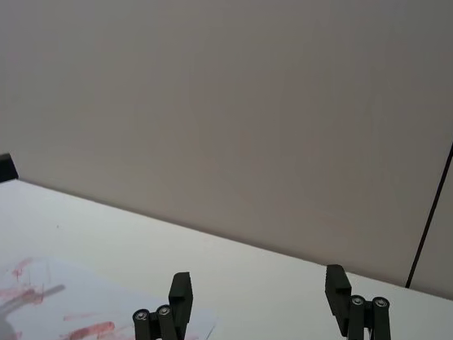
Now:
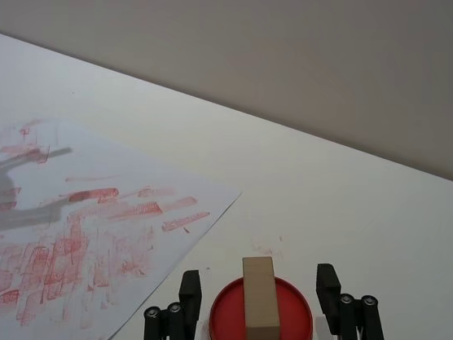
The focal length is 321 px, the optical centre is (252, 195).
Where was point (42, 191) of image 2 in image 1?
[43, 333]
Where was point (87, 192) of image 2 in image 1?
[86, 329]
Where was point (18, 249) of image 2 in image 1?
out of view
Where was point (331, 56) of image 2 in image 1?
[280, 194]
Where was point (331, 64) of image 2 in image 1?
[280, 199]
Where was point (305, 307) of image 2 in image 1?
out of view
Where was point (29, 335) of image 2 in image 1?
out of view
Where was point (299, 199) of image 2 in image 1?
[268, 314]
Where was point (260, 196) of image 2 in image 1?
[236, 316]
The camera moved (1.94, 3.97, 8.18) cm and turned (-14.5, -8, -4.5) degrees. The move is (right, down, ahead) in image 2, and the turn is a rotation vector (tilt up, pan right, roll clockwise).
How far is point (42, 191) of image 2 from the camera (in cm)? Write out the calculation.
In image 1: (43, 333)
Lens distortion: small
Without the rotation = (43, 333) rotated by (14.5, 8, 4.5) degrees = (107, 225)
Shift in x = 107 - 42 = 65 px
Pixels from centre = 107 - 252 = -145 px
Depth = (focal length · move right - pixels from centre · move ahead) / shift = (321 · 1.94 - (-145) · 8.18) / 65 = (622.74 - (-1186.1)) / 65 = 1808.84 / 65 = 27.8 cm
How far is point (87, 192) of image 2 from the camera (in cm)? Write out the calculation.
In image 1: (86, 329)
Lens distortion: small
Without the rotation = (86, 329) rotated by (14.5, 8, 4.5) degrees = (142, 226)
Shift in x = 142 - 87 = 55 px
Pixels from centre = 142 - 252 = -110 px
Depth = (focal length · move right - pixels from centre · move ahead) / shift = (321 · 1.94 - (-110) · 8.18) / 55 = (622.74 - (-899.8)) / 55 = 1522.54 / 55 = 27.7 cm
